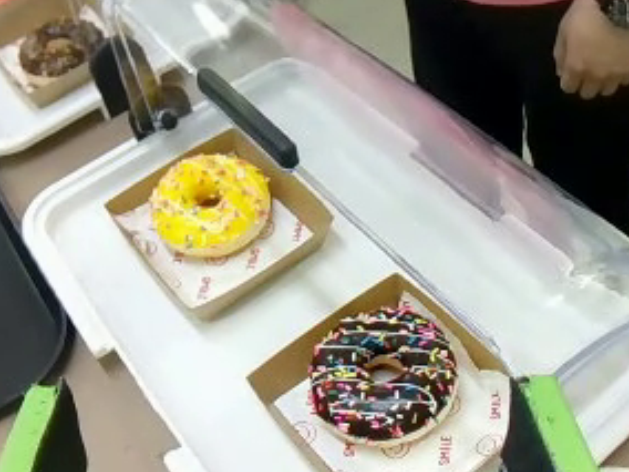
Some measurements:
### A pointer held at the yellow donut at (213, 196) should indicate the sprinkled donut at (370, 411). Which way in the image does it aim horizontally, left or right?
right

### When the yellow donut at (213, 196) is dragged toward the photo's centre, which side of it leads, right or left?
right

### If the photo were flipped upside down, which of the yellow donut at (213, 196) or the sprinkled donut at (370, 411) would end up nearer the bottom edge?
the yellow donut

